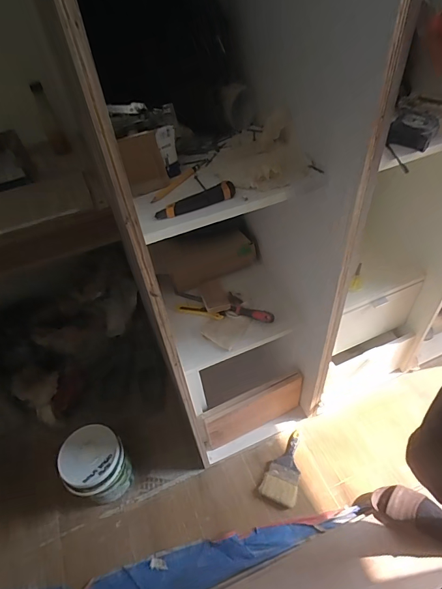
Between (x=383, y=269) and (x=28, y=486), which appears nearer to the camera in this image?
(x=383, y=269)

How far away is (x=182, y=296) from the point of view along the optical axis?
1107mm

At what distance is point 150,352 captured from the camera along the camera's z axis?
1500 millimetres

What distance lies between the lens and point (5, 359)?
135.4cm

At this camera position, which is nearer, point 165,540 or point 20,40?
point 20,40

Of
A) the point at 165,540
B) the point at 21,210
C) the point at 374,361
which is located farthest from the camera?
the point at 374,361

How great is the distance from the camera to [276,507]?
43.82 inches

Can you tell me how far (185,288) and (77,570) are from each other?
0.846 metres

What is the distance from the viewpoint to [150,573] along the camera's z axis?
1020 mm

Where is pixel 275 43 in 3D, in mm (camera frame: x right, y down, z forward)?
(117, -539, 791)

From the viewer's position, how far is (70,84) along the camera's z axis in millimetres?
896

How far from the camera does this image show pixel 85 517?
3.712 ft

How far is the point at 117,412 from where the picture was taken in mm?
1299

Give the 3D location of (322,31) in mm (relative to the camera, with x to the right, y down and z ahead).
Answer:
(226, -586, 821)

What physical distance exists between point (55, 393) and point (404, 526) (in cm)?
111.0

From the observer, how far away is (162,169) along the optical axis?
0.693m

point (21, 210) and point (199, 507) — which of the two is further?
point (199, 507)

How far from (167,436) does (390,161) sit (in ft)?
3.681

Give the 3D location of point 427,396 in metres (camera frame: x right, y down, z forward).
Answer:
(0.723, 0.356, 1.288)

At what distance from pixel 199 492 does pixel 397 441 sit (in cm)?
66.4

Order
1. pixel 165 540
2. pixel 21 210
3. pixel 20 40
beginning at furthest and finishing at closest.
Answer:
pixel 165 540 > pixel 21 210 > pixel 20 40

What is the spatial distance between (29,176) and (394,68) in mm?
862

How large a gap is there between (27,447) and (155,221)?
3.514 feet
